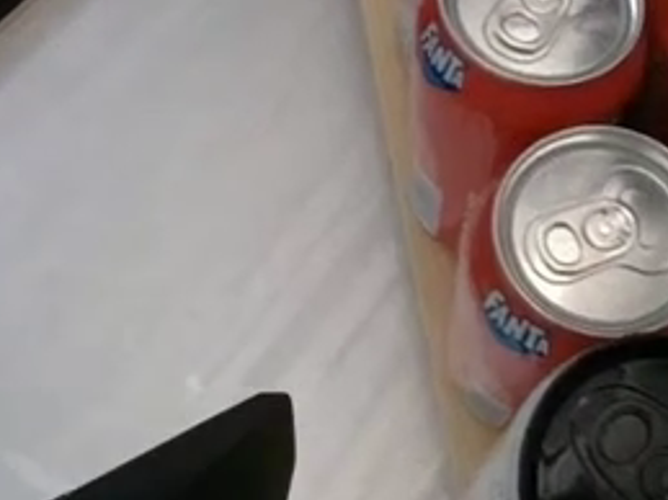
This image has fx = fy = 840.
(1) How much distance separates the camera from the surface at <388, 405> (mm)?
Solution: 341 millimeters
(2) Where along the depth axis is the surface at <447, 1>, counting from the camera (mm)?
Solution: 215 millimeters
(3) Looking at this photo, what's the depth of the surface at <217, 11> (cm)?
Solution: 41.4 centimeters
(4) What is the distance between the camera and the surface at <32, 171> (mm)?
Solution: 390 millimeters
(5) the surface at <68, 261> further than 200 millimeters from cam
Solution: yes
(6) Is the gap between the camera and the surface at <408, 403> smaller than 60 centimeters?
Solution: yes
